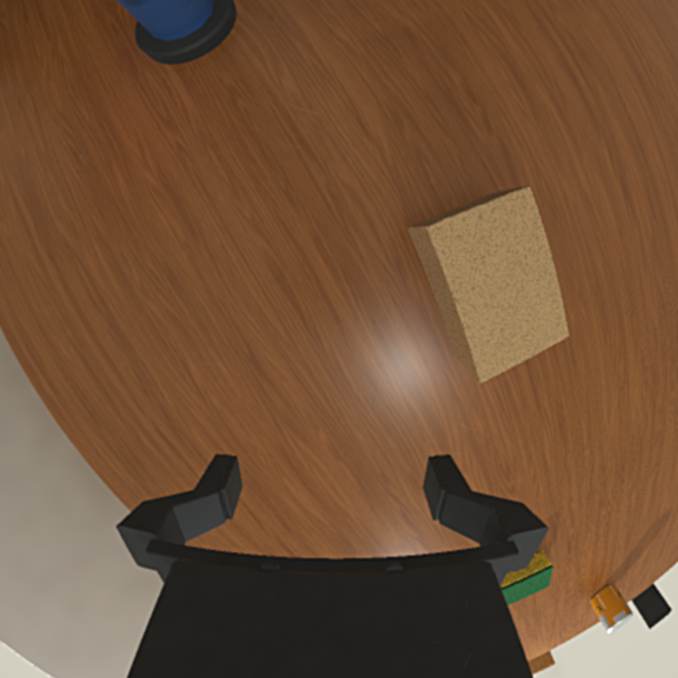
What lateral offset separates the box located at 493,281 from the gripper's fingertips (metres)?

0.11m right

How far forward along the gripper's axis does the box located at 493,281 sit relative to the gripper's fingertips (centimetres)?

11cm

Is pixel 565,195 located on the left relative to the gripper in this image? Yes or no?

no

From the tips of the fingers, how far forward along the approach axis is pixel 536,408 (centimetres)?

16cm

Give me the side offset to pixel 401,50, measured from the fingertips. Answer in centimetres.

6cm right

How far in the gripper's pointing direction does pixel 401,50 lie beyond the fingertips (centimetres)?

16cm

